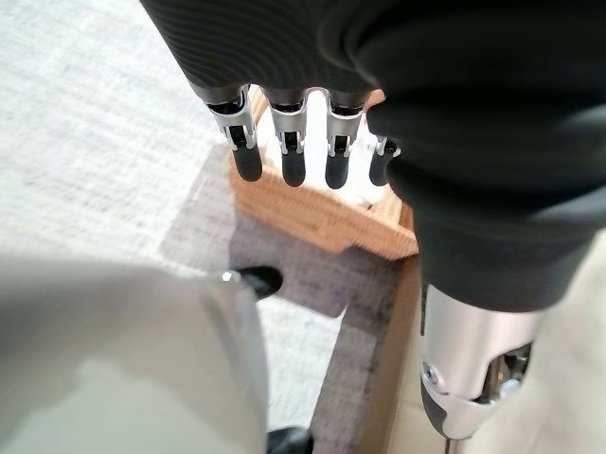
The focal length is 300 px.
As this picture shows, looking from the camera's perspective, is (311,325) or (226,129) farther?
(311,325)

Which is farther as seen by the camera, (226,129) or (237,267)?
(237,267)

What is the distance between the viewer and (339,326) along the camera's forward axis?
0.657m

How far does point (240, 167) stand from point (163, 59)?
2.426 feet

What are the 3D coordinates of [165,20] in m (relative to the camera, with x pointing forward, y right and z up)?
(0.070, -0.034, 0.052)

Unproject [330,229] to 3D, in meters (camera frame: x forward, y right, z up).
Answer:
(0.581, 0.040, 0.027)

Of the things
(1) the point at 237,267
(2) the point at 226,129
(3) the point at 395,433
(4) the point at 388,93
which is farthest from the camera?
(1) the point at 237,267

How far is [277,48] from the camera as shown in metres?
0.071

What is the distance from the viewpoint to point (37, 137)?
1.926 ft

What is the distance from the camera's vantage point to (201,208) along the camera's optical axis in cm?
63.9

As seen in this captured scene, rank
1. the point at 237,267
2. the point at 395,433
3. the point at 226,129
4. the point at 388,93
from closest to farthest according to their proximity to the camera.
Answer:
the point at 388,93 < the point at 226,129 < the point at 395,433 < the point at 237,267

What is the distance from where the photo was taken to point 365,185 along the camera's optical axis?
0.565 m

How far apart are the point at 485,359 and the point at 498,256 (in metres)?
0.030

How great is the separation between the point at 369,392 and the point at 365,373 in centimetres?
4.0

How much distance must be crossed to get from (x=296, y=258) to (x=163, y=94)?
49.0 cm

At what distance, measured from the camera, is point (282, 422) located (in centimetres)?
57.7

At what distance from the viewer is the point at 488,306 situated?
2.76 inches

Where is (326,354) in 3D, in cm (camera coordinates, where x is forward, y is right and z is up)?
(63.4, 3.3, -23.8)

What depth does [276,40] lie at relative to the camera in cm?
6.8

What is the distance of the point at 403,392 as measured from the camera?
0.444m

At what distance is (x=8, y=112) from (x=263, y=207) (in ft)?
1.772

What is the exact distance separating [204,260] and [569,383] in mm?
604

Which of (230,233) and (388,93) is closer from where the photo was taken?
(388,93)
